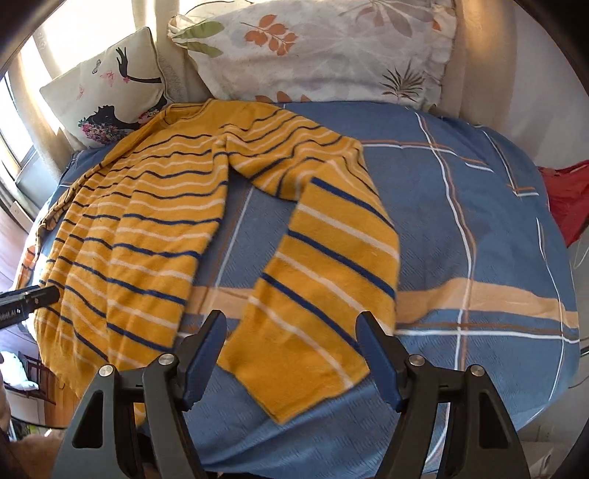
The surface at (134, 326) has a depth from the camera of 141 millimetres.
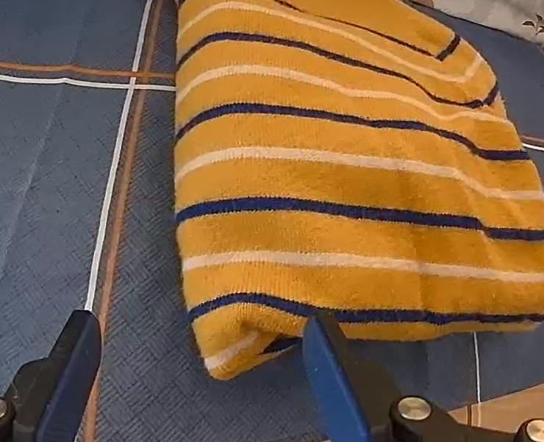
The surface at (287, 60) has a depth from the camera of 217 millimetres.
